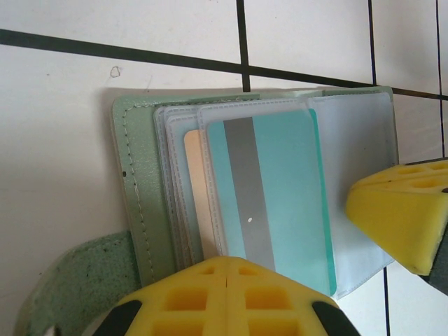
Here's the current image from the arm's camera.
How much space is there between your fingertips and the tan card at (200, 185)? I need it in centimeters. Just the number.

3.0

